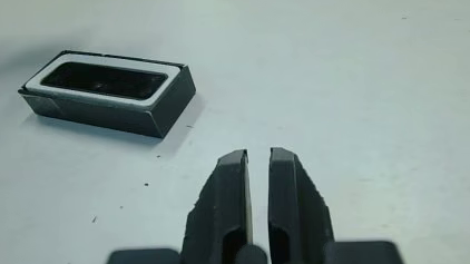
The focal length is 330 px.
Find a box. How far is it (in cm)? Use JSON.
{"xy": [107, 93], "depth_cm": 20.6}
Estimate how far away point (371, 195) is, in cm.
16.6
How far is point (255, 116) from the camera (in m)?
0.211
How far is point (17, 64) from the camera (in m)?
0.287
